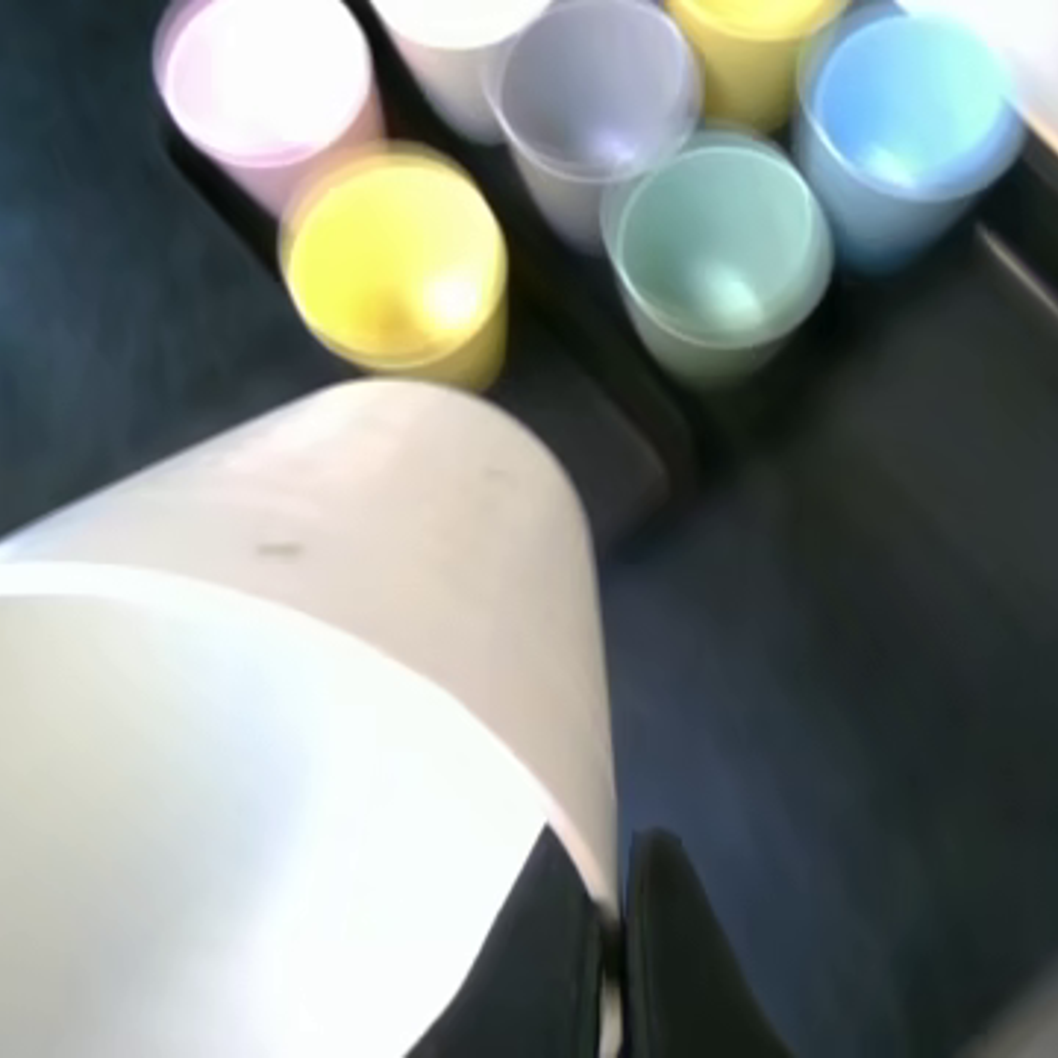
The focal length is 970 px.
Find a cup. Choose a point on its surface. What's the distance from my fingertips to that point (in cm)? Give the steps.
Where the fingertips would meet: pixel (610, 879), depth ≈ 9.7 cm
Cup: pixel (909, 136), depth ≈ 35.9 cm
Forward = object depth - fingertip depth = 35.9 - 9.7 = 26.2 cm
Right of the fingertips ≈ 11.3 cm
Down from the fingertips ≈ -18.5 cm
Straight-line distance = √(forward² + right² + down²) = √(26.2² + 11.3² + (-18.5)²) = 34.0 cm
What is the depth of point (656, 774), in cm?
38.5
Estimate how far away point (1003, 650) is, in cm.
39.4
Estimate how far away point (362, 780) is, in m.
0.125
